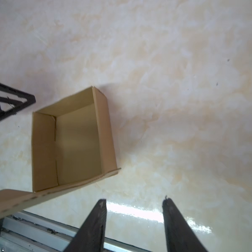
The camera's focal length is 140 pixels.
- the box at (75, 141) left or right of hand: left
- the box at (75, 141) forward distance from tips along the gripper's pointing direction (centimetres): 20.2
